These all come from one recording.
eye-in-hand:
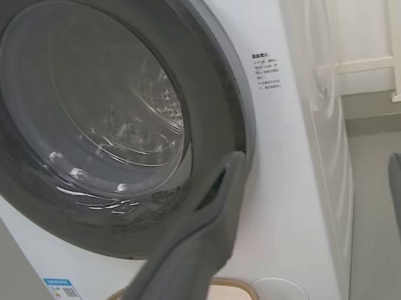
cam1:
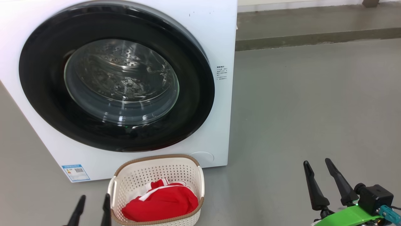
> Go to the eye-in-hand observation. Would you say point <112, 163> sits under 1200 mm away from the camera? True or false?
true
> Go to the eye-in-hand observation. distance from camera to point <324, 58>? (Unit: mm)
668
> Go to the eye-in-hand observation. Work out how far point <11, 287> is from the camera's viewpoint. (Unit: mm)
1154
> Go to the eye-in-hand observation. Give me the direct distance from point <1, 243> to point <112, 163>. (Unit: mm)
902
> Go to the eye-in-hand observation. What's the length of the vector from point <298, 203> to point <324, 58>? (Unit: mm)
309
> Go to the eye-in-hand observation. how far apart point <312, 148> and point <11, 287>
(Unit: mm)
998
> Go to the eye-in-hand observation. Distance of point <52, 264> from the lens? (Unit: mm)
839
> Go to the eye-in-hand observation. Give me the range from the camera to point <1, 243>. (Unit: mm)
1415
